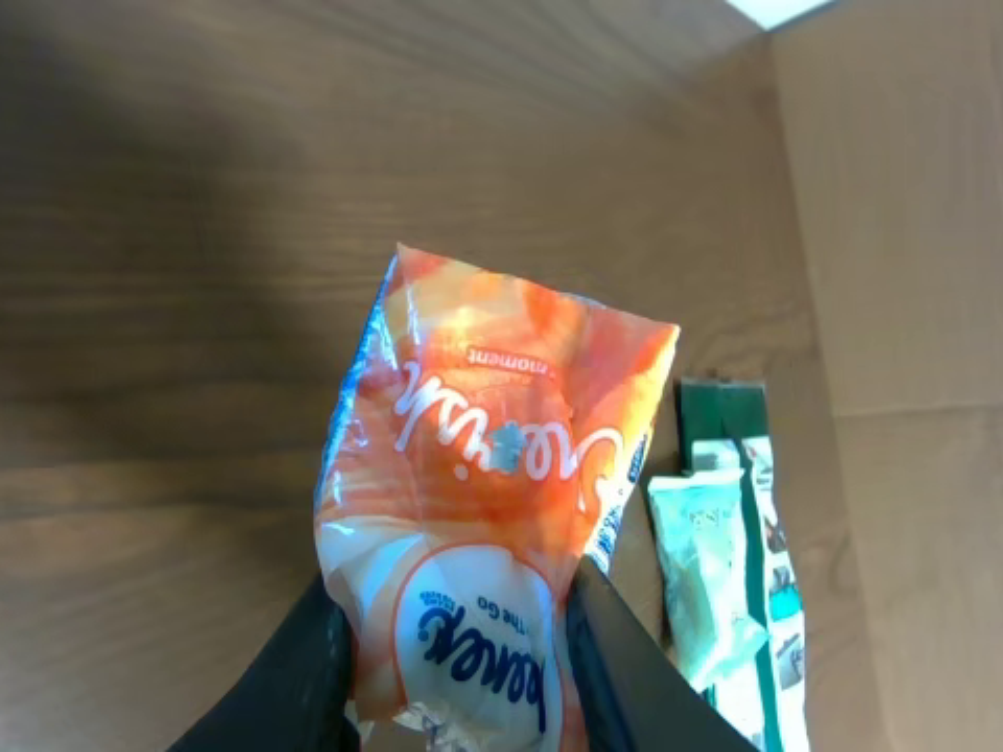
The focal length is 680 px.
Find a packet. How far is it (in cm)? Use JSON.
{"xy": [490, 425], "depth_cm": 9.1}
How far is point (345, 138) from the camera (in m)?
0.286
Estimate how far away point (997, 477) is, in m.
0.616
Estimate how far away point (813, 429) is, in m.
0.642
